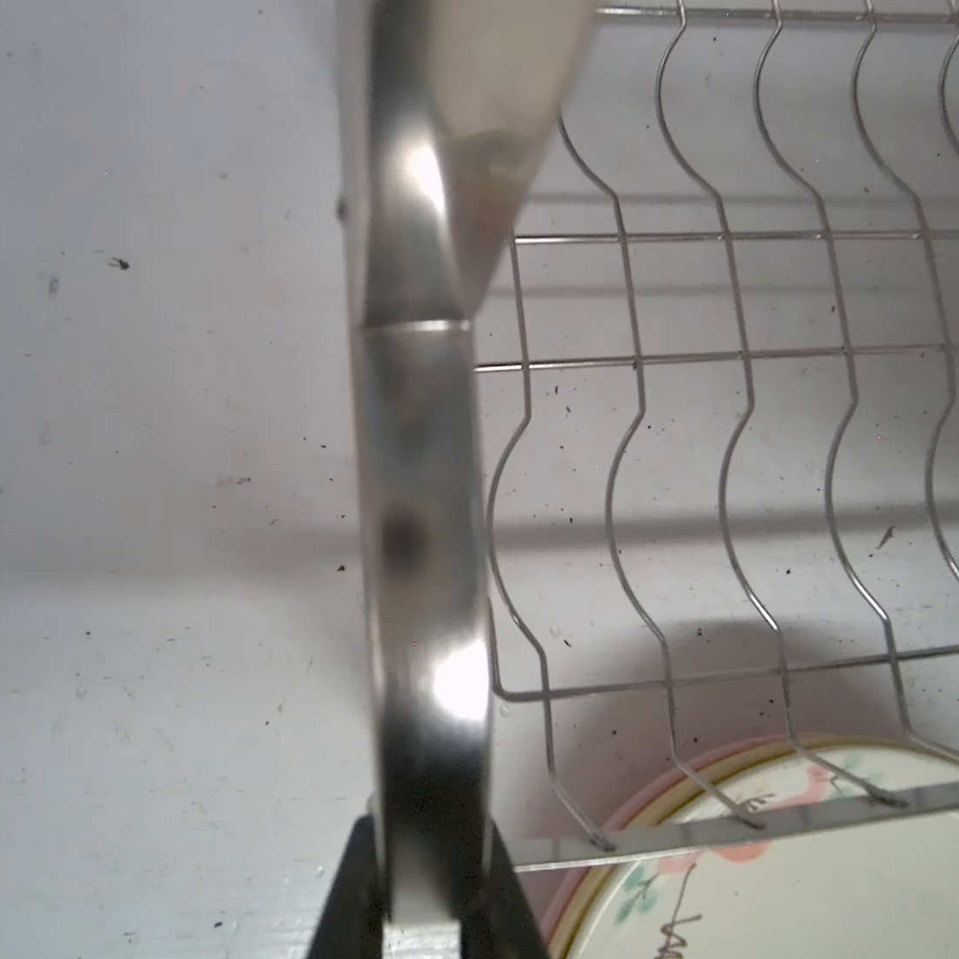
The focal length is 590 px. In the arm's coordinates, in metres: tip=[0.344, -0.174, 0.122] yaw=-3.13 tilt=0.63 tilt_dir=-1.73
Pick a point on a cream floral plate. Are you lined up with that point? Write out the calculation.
Cream floral plate: at (940, 924)
Where the gripper would land if lowered vertically: (377, 716)
Error right in the image: about 0.173 m
Error up in the image: about -0.058 m
Image right, in the arm's axes = (cos(yaw), sin(yaw)) = (cos(-3.13), sin(-3.13)) = (-1.000, -0.012)
Image up, in the arm's axes = (-sin(yaw), cos(yaw)) = (0.012, -1.000)
Move = error right * image right + error up * image up = 0.173 * (-1.000, -0.012) + (-0.058) * (0.012, -1.000) = (-0.174, 0.056) m
Goal = tip + move = (0.344, -0.174) + (-0.174, 0.056) = (0.170, -0.118) m
Length of the move = sqrt((-0.174)^2 + 0.056^2) = 0.183 m
Lined up (within 0.02 m)? 0.183 >= 0.02, so no
